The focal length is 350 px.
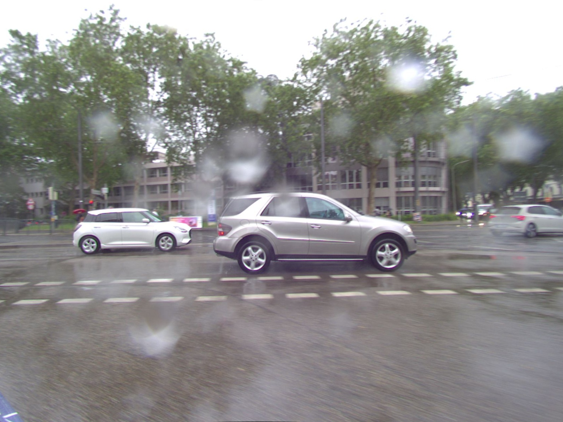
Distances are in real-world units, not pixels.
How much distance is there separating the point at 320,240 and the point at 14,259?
9687 millimetres

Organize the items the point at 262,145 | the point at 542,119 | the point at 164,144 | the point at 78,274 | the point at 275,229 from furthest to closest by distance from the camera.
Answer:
the point at 542,119
the point at 262,145
the point at 164,144
the point at 78,274
the point at 275,229

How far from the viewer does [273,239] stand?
755cm

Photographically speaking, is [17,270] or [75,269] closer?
[17,270]

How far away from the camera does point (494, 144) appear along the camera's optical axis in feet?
203

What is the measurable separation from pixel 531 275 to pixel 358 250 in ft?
11.0

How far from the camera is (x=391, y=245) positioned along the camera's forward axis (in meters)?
7.70

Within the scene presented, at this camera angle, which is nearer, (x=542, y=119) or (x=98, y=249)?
(x=98, y=249)

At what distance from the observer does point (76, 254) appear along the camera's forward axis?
11025 mm

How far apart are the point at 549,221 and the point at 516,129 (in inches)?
2078

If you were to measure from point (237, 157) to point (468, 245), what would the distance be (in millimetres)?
39320

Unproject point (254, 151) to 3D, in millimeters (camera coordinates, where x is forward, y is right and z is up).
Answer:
(48782, -3854, 8042)

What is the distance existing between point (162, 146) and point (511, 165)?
58.7m

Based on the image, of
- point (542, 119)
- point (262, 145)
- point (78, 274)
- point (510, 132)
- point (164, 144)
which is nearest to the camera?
point (78, 274)

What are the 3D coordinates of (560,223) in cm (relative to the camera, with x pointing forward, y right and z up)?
(1630, 1230, -53)

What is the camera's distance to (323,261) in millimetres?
7633

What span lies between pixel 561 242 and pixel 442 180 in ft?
130

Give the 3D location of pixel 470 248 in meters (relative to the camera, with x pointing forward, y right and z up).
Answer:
(11.92, 6.18, -1.21)

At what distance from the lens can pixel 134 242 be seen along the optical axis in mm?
11343

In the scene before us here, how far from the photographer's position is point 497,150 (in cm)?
6164

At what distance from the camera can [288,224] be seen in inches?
298

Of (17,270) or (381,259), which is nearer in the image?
(381,259)

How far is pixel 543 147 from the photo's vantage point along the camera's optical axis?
53678mm
